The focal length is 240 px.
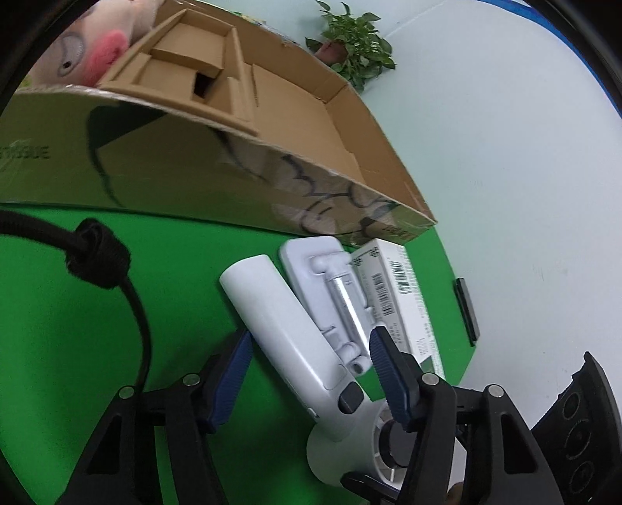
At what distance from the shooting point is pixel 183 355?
10.0cm

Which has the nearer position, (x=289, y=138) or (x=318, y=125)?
(x=289, y=138)

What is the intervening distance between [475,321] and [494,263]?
0.18 metres

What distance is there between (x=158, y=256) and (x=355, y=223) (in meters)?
0.15

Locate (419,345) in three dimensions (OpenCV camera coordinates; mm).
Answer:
(95, 68, 186)

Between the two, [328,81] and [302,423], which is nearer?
[302,423]

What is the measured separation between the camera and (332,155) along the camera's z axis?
0.31 m

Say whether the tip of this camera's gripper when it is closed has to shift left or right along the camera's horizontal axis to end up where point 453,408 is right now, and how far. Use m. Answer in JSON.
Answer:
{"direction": "right", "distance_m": 0.046}

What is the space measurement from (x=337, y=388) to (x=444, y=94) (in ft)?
3.20

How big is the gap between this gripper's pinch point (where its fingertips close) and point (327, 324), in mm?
30

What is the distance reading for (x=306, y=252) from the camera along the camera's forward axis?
17.0 cm

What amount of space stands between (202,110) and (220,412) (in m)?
0.11

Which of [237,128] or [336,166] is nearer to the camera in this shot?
[237,128]

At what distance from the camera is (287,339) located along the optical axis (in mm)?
118

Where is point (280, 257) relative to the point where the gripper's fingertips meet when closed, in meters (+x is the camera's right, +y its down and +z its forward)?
(-0.022, -0.043, 0.039)

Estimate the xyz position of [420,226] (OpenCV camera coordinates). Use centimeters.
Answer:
(11.9, -4.6, 23.9)

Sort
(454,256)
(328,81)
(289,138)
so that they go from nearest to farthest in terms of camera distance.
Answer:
1. (289,138)
2. (328,81)
3. (454,256)

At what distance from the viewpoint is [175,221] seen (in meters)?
0.12

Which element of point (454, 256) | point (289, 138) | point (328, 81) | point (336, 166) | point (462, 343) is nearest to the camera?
point (289, 138)

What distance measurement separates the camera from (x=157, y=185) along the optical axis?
0.306ft

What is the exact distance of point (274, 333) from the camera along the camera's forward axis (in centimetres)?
11.8

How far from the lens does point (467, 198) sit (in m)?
0.58

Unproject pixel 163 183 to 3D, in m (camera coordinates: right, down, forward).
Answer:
(-0.072, -0.041, 0.094)

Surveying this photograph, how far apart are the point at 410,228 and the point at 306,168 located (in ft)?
0.53

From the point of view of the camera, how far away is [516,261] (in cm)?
47.5

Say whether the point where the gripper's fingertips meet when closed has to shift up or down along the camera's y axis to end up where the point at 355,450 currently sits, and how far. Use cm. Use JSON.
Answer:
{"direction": "down", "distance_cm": 5.7}

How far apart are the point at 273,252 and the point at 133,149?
0.12 metres
